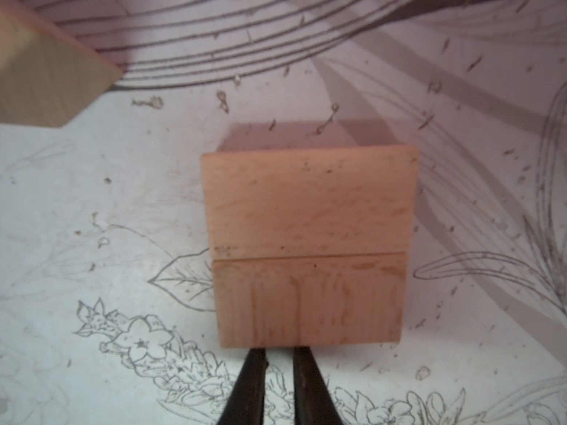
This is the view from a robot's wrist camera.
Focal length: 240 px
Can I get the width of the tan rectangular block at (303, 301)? Close to 2.8 cm.
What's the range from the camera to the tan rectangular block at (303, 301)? The depth is 7.7 cm.
